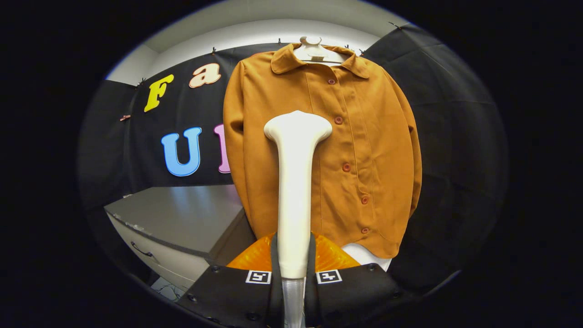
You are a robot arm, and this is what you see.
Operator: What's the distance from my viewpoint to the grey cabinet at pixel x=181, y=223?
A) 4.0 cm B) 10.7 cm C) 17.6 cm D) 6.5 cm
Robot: C)
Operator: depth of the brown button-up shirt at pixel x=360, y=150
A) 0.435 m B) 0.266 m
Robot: B)
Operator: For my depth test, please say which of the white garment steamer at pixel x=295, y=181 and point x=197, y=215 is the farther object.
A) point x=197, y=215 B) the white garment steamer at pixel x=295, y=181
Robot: A)
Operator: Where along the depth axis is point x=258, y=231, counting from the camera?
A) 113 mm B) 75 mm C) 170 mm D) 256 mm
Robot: D)
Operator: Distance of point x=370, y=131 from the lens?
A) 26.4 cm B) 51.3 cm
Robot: A)
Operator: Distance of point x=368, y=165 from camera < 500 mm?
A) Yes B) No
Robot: A)
